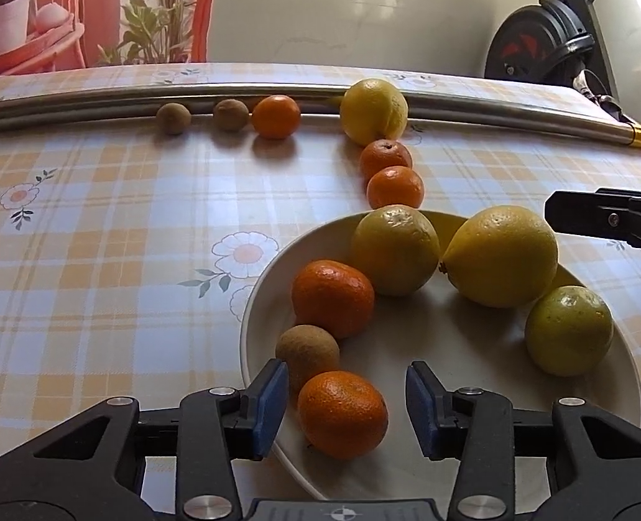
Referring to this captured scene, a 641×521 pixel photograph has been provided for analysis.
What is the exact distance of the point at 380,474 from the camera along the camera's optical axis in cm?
17.3

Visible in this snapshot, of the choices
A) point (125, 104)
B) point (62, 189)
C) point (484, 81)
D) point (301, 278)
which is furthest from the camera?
point (484, 81)

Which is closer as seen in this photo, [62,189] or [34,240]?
[34,240]

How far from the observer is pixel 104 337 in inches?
8.23

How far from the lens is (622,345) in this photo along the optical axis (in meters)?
0.204

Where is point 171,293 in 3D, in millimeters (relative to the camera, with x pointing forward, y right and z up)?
(236, -78, -17)

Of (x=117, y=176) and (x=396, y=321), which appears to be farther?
(x=117, y=176)

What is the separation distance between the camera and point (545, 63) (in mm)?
1117

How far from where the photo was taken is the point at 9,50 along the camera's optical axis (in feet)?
1.873

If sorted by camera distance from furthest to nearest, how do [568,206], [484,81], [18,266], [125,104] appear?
[484,81] > [125,104] > [18,266] > [568,206]

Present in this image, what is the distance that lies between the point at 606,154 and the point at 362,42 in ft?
3.836

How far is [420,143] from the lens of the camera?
394 millimetres

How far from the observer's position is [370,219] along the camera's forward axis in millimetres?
233

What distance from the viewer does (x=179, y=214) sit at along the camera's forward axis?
283mm

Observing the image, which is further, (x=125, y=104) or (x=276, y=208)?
(x=125, y=104)

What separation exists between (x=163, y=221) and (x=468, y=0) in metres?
1.539

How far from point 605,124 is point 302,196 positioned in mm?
402

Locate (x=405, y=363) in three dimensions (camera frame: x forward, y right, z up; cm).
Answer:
(21.7, 4.0, -4.9)

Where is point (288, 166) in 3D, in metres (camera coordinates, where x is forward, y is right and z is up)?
(0.339, -0.024, 0.069)

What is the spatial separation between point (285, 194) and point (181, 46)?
95.9cm

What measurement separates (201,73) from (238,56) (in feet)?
3.308

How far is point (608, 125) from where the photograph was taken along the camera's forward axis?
1.532 feet

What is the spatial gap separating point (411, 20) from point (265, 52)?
0.509 m
